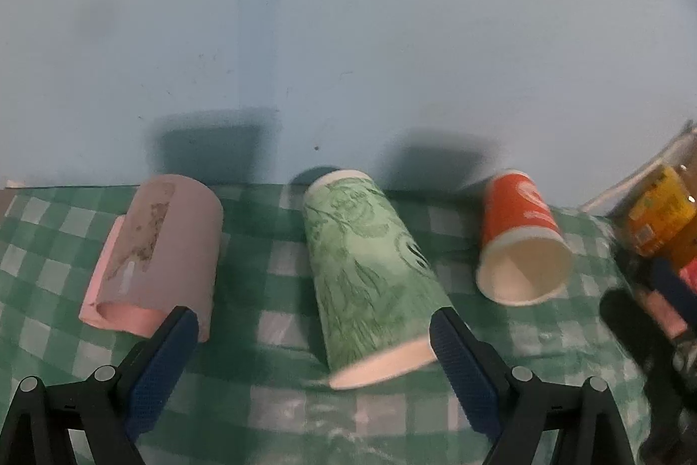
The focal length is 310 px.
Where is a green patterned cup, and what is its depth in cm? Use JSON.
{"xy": [364, 270], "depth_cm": 15.3}
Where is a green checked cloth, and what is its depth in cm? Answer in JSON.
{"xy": [314, 460], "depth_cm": 14.9}
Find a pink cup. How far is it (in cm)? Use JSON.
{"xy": [163, 250], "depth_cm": 14.9}
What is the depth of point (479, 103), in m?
0.198
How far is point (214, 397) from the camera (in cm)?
16.4
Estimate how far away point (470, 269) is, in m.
0.242
